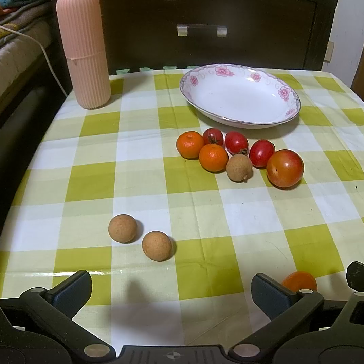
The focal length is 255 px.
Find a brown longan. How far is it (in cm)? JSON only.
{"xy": [239, 168], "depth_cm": 25.8}
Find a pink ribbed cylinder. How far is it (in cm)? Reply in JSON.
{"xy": [83, 50], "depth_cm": 27.3}
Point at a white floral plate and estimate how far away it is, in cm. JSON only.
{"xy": [242, 95], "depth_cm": 36.3}
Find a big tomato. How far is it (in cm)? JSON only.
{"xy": [285, 168], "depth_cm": 24.3}
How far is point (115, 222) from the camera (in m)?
0.217
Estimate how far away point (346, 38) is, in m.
0.618
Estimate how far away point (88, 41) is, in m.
0.265
